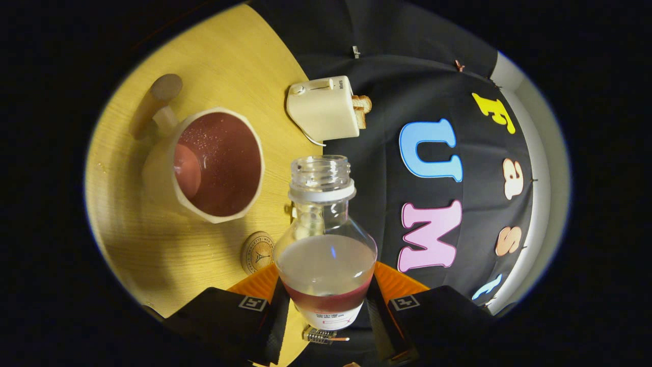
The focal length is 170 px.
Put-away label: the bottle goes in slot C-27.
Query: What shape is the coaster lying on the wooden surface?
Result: The coaster is round.
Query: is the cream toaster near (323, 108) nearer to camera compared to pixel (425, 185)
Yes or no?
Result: Yes.
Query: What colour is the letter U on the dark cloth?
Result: Light blue
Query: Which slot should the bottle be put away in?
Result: Slot C-27
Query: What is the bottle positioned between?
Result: The bottle is between the two jaws of the gripper.
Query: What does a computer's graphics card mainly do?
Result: It processes and produces the images shown on the screen.
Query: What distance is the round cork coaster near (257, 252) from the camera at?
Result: 22.4 cm.
